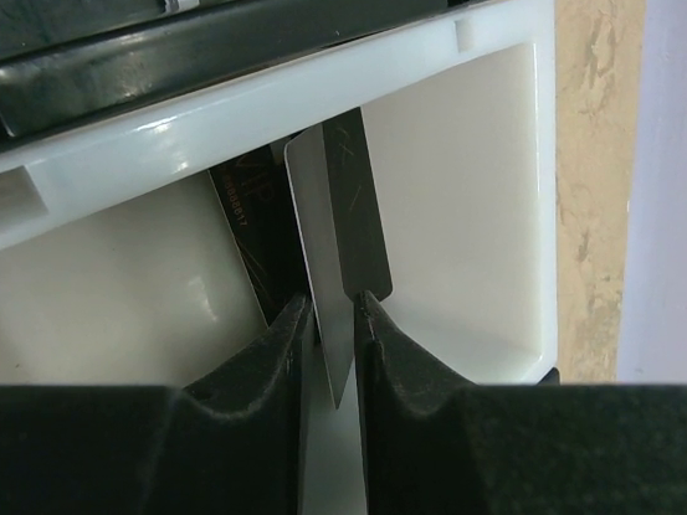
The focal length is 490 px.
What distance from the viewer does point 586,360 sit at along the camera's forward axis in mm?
396

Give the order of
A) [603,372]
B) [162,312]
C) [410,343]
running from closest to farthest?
[410,343] → [162,312] → [603,372]

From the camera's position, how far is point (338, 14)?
7.8 cm

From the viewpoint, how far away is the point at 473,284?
165mm

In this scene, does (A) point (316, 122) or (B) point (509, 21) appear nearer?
(A) point (316, 122)

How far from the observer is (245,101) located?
0.236 ft

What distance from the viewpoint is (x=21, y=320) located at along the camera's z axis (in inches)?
5.09

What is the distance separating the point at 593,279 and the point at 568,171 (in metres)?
0.105

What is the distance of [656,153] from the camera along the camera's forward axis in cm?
36.8

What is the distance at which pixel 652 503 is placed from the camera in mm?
30

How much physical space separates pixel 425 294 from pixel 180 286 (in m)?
0.090

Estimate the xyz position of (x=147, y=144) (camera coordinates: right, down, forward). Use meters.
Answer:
(-0.027, -0.015, 0.065)

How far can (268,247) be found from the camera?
16.0 cm

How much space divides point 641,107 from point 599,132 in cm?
6.4

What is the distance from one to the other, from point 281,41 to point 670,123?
1.261 feet

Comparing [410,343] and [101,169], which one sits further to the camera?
[410,343]

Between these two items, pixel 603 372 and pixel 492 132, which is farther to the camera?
pixel 603 372

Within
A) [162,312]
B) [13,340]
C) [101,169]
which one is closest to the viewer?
[101,169]

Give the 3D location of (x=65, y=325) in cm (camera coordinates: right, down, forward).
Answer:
(-7.9, 1.9, 13.7)

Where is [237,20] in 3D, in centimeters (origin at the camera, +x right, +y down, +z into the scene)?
(-1.5, -3.4, 6.8)

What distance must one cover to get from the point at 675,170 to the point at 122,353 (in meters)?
0.399

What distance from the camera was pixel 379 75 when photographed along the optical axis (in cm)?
8.6
